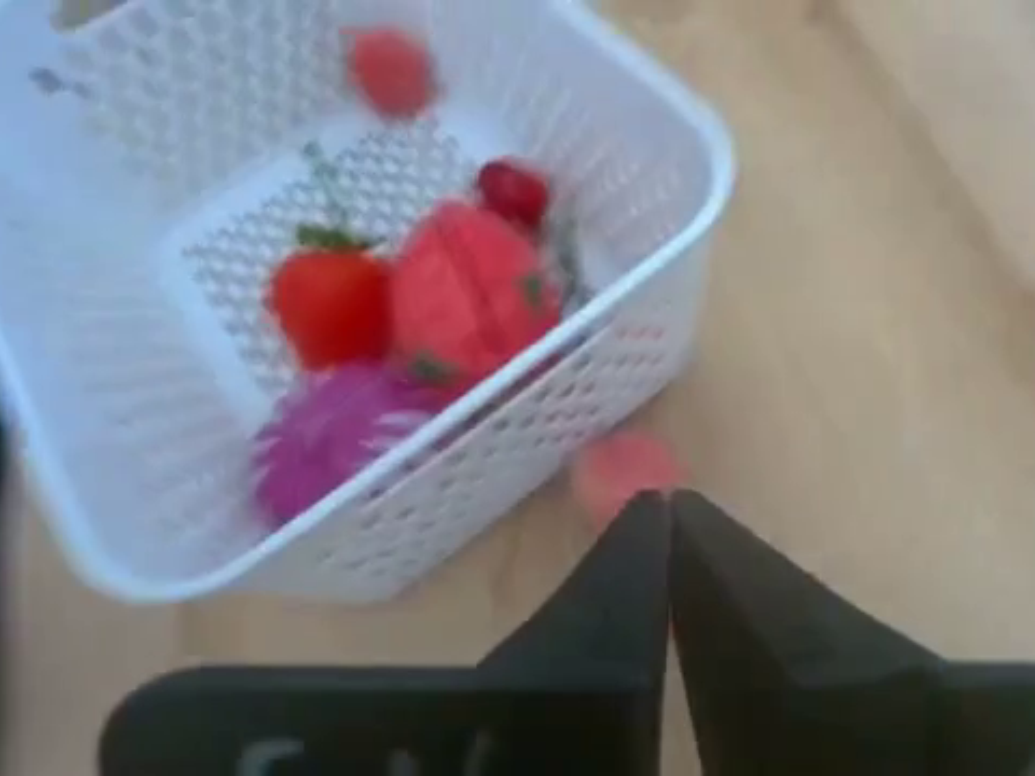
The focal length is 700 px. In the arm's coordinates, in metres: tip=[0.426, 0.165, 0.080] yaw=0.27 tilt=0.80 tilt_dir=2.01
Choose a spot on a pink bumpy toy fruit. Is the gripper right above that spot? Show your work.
Pink bumpy toy fruit: pixel (359, 408)
Spot straight below the gripper: (704, 594)
Error right in the picture ≈ -0.086 m
Error up in the picture ≈ 0.045 m
Picture right, in the arm's axes = (cos(yaw), sin(yaw)) = (cos(0.27), sin(0.27)) = (0.964, 0.267)
Picture up, in the arm's axes = (-sin(yaw), cos(yaw)) = (-0.267, 0.964)
Move = error right * picture right + error up * picture up = -0.086 * (0.964, 0.267) + 0.045 * (-0.267, 0.964) = (-0.095, 0.020) m
Goal = tip + move = (0.426, 0.165) + (-0.095, 0.020) = (0.331, 0.185) m
Length of the move = sqrt((-0.095)^2 + 0.020^2) = 0.097 m
Lined up (within 0.02 m)? 0.097 >= 0.02, so no
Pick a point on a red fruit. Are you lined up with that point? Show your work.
Red fruit: pixel (512, 184)
Spot straight below the gripper: (704, 594)
Error right in the picture ≈ -0.053 m
Error up in the picture ≈ 0.125 m
Picture right, in the arm's axes = (cos(yaw), sin(yaw)) = (cos(0.27), sin(0.27)) = (0.964, 0.267)
Picture up, in the arm's axes = (-sin(yaw), cos(yaw)) = (-0.267, 0.964)
Move = error right * picture right + error up * picture up = -0.053 * (0.964, 0.267) + 0.125 * (-0.267, 0.964) = (-0.084, 0.106) m
Goal = tip + move = (0.426, 0.165) + (-0.084, 0.106) = (0.342, 0.271) m
Length of the move = sqrt((-0.084)^2 + 0.106^2) = 0.135 m
Lined up (within 0.02 m)? 0.135 >= 0.02, so no
